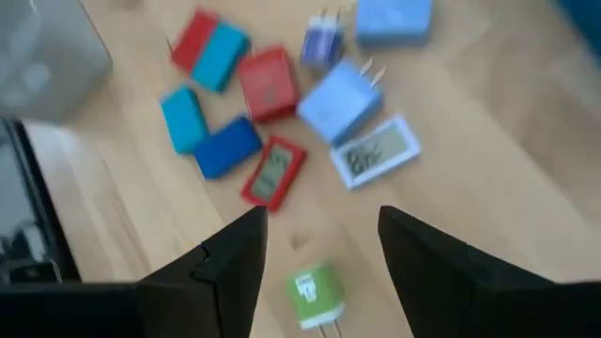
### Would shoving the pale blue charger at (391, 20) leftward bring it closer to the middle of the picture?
yes

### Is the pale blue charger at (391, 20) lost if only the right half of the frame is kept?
no

